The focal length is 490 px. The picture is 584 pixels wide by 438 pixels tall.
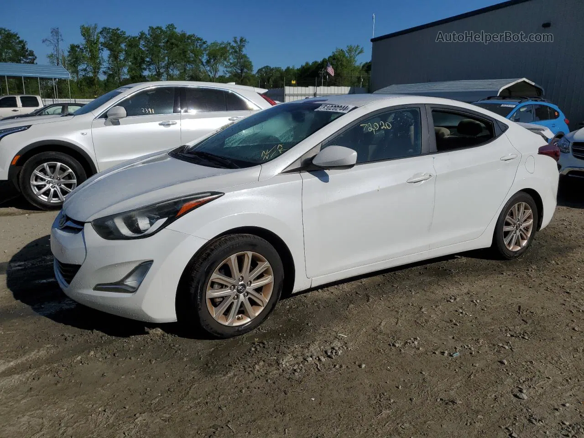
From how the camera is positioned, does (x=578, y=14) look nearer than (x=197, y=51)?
Yes

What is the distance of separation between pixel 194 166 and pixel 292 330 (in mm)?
1402

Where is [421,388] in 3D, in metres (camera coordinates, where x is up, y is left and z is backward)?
(-0.97, -0.74, -2.80)

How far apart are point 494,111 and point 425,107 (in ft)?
28.1

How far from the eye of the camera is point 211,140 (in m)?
4.37

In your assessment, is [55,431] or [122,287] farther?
[122,287]

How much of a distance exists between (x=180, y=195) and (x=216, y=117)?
15.3 ft

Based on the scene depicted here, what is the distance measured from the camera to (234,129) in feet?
14.5

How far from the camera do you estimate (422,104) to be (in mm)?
4184

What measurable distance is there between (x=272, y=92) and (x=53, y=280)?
118 feet

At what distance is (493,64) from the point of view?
77.2 feet

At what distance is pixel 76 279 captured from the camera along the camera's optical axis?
313cm

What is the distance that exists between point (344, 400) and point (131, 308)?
54.5 inches

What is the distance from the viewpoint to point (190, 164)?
3.73 meters

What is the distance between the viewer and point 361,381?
286cm

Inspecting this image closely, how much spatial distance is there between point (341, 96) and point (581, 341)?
8.70ft

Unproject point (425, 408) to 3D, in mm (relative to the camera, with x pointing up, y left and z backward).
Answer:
(-1010, -715, -2629)

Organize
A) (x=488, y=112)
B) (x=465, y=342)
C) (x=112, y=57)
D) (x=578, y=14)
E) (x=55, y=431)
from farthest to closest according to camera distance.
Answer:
1. (x=112, y=57)
2. (x=578, y=14)
3. (x=488, y=112)
4. (x=465, y=342)
5. (x=55, y=431)

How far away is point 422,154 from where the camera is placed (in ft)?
13.4

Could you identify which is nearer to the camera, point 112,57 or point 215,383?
point 215,383

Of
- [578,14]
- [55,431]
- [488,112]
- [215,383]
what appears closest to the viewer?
[55,431]

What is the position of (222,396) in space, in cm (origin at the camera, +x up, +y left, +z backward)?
(-98, 38, -270)

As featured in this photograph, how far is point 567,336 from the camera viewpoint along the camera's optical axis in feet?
11.3
